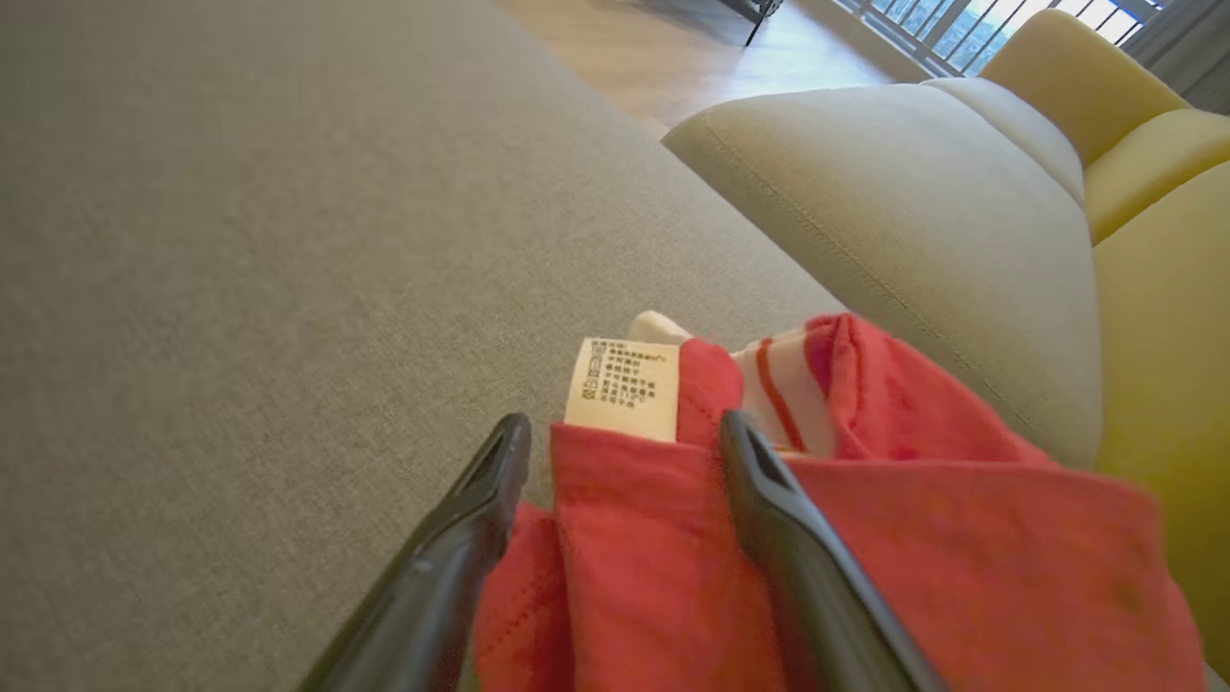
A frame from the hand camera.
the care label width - 26 mm
